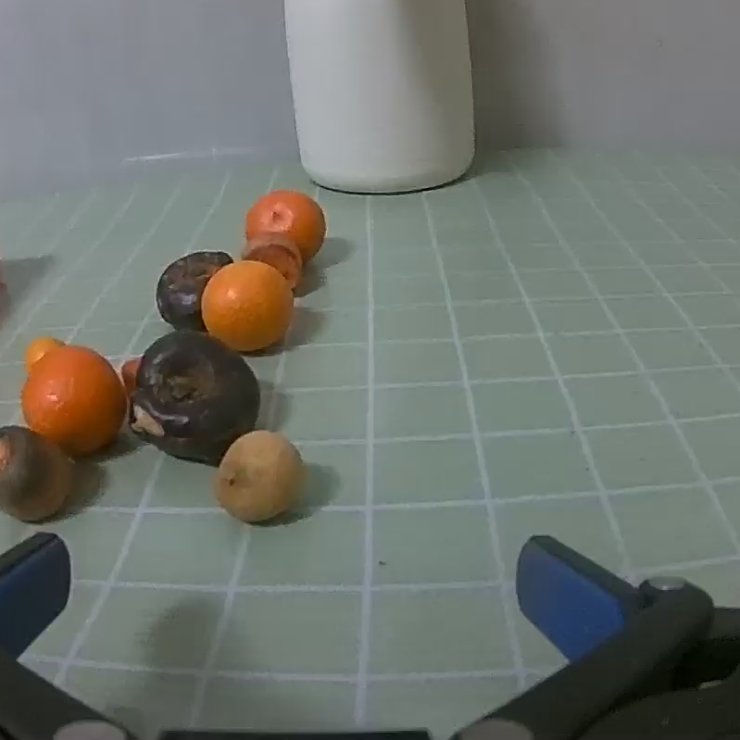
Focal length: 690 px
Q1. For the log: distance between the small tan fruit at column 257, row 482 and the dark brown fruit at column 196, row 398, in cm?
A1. 4.4 cm

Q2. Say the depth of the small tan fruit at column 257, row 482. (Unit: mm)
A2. 190 mm

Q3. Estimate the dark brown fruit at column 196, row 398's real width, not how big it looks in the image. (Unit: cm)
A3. 4.3 cm

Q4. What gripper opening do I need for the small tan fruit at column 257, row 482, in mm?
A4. 23 mm

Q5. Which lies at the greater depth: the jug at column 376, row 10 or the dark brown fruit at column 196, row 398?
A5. the jug

